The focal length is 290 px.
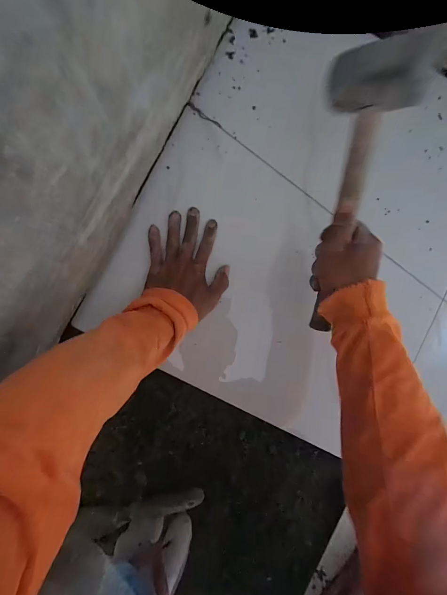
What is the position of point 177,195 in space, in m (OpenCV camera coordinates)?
(-0.069, -0.152, 0.438)

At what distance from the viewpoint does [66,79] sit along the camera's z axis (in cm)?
18.8

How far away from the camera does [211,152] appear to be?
44.5 cm

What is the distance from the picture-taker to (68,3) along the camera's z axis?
164mm

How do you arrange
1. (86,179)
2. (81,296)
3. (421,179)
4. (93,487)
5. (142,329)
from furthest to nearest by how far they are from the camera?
(421,179) → (93,487) → (81,296) → (142,329) → (86,179)

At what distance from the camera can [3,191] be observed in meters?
0.185

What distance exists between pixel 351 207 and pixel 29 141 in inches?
11.33

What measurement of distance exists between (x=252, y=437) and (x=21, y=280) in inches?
14.97

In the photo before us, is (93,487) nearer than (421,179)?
Yes

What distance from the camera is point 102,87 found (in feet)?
0.728

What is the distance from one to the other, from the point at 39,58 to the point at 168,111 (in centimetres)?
20.9

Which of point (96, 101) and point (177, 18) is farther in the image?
point (177, 18)

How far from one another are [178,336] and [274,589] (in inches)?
16.97

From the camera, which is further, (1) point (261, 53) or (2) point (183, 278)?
(1) point (261, 53)

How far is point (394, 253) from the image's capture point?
0.458 m

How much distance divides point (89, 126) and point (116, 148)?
0.052 meters

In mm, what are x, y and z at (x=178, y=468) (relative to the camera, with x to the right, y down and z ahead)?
(-68, 261, 449)

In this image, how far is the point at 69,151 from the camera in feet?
0.728

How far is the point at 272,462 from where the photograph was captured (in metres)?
0.459

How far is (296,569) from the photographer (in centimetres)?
44.7

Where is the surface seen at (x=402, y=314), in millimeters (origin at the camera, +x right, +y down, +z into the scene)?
(282, 26, 466)

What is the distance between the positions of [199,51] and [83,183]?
9.37 inches

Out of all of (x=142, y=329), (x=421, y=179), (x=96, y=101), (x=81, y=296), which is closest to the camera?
(x=96, y=101)
